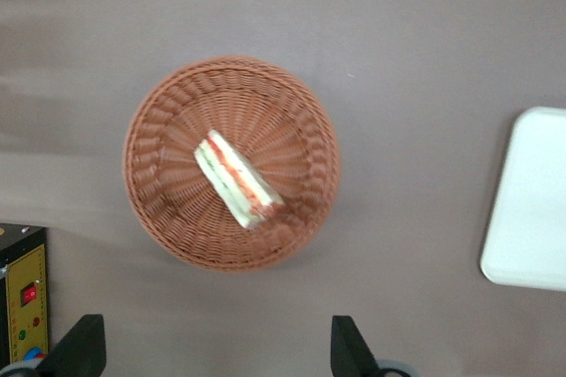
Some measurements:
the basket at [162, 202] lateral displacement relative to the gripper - 11.4 centimeters left
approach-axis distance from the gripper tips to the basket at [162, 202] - 41.0 centimeters
